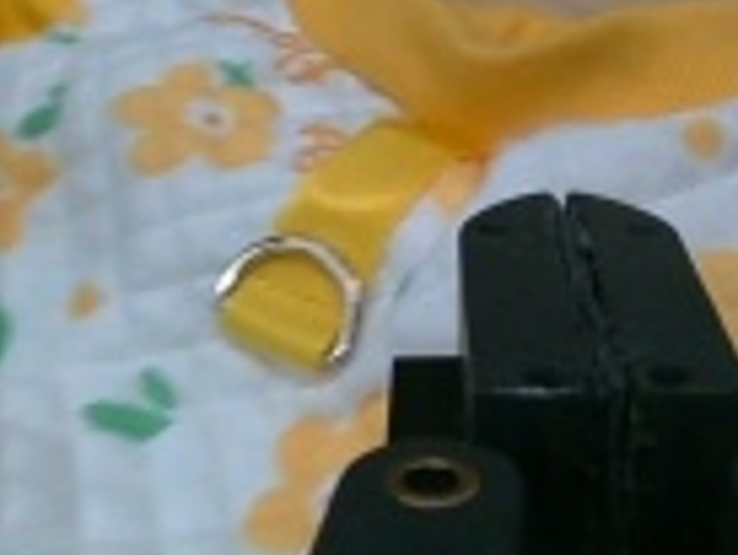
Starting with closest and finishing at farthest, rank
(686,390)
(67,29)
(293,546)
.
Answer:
(686,390), (293,546), (67,29)

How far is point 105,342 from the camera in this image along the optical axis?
194 mm

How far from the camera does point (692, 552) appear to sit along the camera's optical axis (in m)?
0.08

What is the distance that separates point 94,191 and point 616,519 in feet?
0.48

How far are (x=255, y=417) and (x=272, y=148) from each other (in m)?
0.05

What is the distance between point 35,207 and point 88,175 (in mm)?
11

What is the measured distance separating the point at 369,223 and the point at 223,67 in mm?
50

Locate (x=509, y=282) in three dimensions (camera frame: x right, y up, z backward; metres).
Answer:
(0.012, 0.000, -0.096)

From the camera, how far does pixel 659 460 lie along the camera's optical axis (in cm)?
7.9

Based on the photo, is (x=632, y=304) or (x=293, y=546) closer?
(x=632, y=304)

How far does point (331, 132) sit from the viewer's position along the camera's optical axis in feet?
0.67

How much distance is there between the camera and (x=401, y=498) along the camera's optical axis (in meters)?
0.07

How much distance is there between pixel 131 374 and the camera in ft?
0.62

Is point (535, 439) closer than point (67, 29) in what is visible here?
Yes

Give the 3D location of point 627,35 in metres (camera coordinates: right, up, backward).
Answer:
(0.044, 0.041, -0.194)

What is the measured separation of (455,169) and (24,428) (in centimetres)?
7.8

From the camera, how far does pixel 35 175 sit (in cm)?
21.4

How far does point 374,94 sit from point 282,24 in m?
0.03

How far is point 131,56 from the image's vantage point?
8.78 inches

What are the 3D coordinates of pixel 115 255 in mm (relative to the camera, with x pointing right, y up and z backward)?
(-42, 4, -202)

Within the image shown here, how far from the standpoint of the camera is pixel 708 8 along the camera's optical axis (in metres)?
0.19

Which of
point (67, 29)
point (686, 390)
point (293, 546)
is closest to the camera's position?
point (686, 390)
